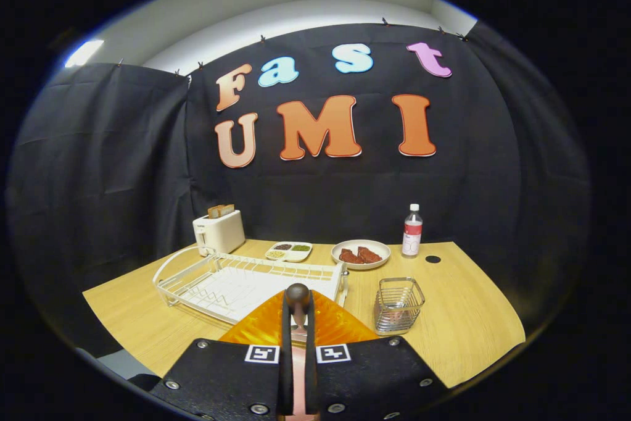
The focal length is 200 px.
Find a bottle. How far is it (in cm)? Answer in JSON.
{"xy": [412, 230], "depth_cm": 53.0}
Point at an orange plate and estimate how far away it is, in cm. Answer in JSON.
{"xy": [261, 327], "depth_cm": 9.2}
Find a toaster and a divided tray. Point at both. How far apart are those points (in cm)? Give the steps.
Toaster: at (218, 231), depth: about 64.3 cm
Divided tray: at (288, 251), depth: about 68.9 cm
Difference across the image: about 25.2 cm
Depth difference = 68.9 - 64.3 = 4.6 cm
Straight-line distance = sqrt(difference across the image^2 + depth difference^2) = sqrt(25.2^2 + 4.6^2) = 25.6 cm
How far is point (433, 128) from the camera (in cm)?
59.2
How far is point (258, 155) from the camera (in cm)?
88.6
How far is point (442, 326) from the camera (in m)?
0.235
